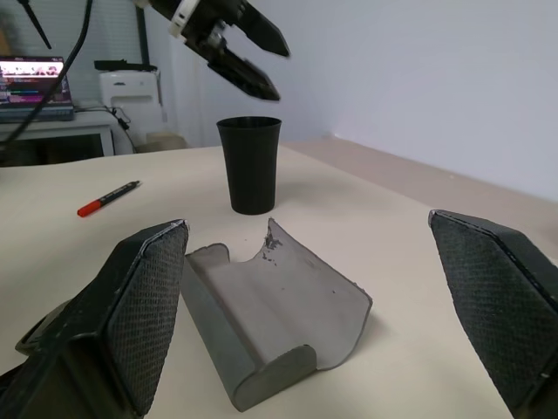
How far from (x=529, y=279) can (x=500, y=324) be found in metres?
0.013

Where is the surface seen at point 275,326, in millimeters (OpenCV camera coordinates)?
(0, 94, 283)

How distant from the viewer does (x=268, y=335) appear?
10.69 inches

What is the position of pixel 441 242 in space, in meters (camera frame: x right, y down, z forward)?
(0.046, 0.009, 0.095)

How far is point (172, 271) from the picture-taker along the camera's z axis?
8.8cm

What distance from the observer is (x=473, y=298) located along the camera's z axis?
0.262ft

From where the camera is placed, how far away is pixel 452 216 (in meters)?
0.090

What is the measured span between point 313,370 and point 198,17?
0.327 meters

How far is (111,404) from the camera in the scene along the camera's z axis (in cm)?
6.2

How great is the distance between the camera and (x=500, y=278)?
70 millimetres

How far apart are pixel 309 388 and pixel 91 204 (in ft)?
1.367

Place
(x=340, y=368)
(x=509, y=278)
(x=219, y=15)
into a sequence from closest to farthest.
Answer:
1. (x=509, y=278)
2. (x=340, y=368)
3. (x=219, y=15)

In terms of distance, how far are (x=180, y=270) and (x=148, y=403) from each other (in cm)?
3.4

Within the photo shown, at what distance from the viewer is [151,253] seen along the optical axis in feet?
0.245

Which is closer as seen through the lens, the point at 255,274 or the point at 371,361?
the point at 371,361

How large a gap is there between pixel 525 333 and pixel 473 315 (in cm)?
1.6

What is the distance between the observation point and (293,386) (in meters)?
0.235

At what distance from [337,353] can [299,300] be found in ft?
0.215

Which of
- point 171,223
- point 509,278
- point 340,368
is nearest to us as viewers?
point 509,278

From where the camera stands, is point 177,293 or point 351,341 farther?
point 351,341

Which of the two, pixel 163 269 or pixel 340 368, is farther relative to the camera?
pixel 340 368

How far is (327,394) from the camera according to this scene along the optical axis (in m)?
0.228

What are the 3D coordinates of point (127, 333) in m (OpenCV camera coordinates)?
(-0.027, 0.022, 0.063)
